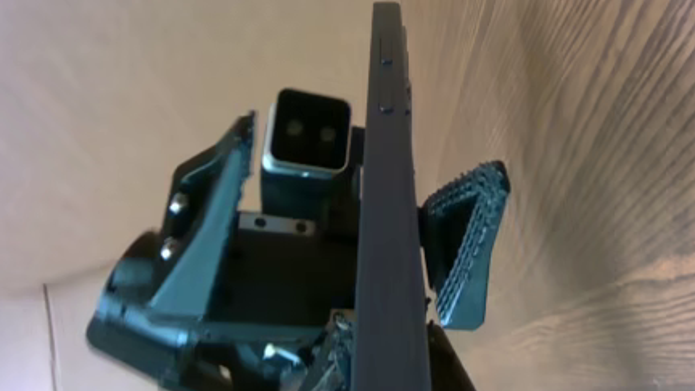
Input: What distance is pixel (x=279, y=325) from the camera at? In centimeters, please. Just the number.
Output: 21.9
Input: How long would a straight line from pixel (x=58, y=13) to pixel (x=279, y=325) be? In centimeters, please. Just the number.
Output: 38.5
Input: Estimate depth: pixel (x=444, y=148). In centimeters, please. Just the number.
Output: 58.2
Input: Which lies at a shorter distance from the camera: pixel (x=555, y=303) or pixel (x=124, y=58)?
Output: pixel (x=555, y=303)
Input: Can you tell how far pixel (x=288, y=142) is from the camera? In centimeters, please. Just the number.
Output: 27.3
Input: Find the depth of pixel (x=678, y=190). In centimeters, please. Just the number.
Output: 25.5
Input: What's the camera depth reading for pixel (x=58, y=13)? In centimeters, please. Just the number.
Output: 46.0
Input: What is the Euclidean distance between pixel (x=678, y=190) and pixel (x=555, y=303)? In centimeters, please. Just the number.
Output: 21.9
